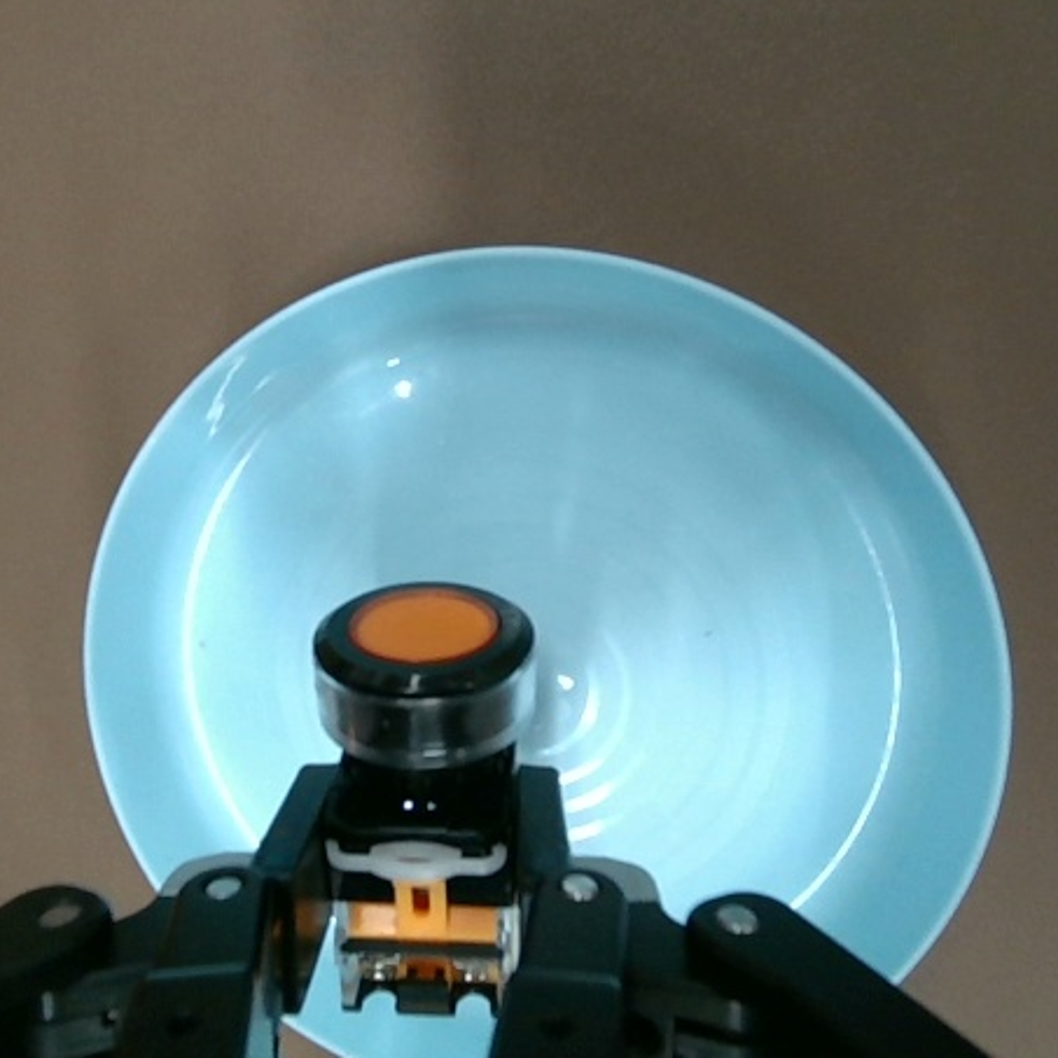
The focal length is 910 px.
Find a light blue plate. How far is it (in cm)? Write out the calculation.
Pixel: (592, 437)
Endpoints: (105, 532), (1006, 649)
Span in the image = sqrt((1006 - 105)**2 + (649 - 532)**2) = 909 px
Actual span ~ 17.6 cm
Depth = focal length * actual span / span in the image = 910 * 17.6 / 909 = 17.6 cm
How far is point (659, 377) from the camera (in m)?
0.175
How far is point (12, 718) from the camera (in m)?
0.224
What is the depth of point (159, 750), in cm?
20.5
